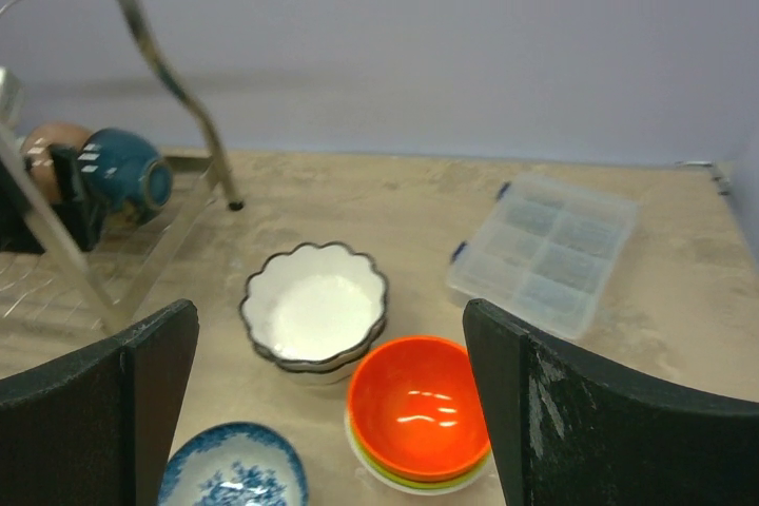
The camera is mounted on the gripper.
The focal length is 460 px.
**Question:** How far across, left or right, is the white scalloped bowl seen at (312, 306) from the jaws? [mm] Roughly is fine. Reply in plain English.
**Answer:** 22 millimetres to the left to line up with the white scalloped bowl seen at (312, 306).

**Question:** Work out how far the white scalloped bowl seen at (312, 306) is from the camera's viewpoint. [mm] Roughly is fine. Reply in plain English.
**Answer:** Looks like 472 millimetres.

